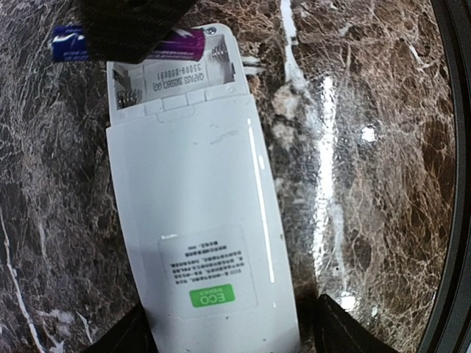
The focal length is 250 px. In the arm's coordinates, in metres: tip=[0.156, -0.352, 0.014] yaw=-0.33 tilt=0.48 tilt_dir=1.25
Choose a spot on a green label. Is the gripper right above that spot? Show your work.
Green label: at (219, 294)
Spot straight below the gripper: (235, 311)
Gap right in the picture: about -0.005 m
Gap up in the picture: about 0.014 m
Picture right, in the arm's axes = (cos(yaw), sin(yaw)) = (cos(-0.33), sin(-0.33)) = (0.946, -0.324)
Picture up, in the arm's axes = (-sin(yaw), cos(yaw)) = (0.324, 0.946)
Move = gap right * picture right + gap up * picture up = -0.005 * (0.946, -0.324) + 0.014 * (0.324, 0.946) = (0.000, 0.015) m
Goal = tip + move = (0.156, -0.352) + (0.000, 0.015) = (0.156, -0.337) m
Distance to move = sqrt(0.000^2 + 0.015^2) = 0.015 m
Lined up (within 0.02 m)? 0.015 < 0.02, so yes
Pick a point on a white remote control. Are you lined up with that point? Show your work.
White remote control: at (199, 211)
Spot straight below the gripper: (235, 311)
Gap right in the picture: about -0.011 m
Gap up in the picture: about 0.042 m
Picture right, in the arm's axes = (cos(yaw), sin(yaw)) = (cos(-0.33), sin(-0.33)) = (0.946, -0.324)
Picture up, in the arm's axes = (-sin(yaw), cos(yaw)) = (0.324, 0.946)
Move = gap right * picture right + gap up * picture up = -0.011 * (0.946, -0.324) + 0.042 * (0.324, 0.946) = (0.003, 0.043) m
Goal = tip + move = (0.156, -0.352) + (0.003, 0.043) = (0.159, -0.309) m
Distance to move = sqrt(0.003^2 + 0.043^2) = 0.043 m
Lined up (within 0.02 m)? 0.043 >= 0.02, so no
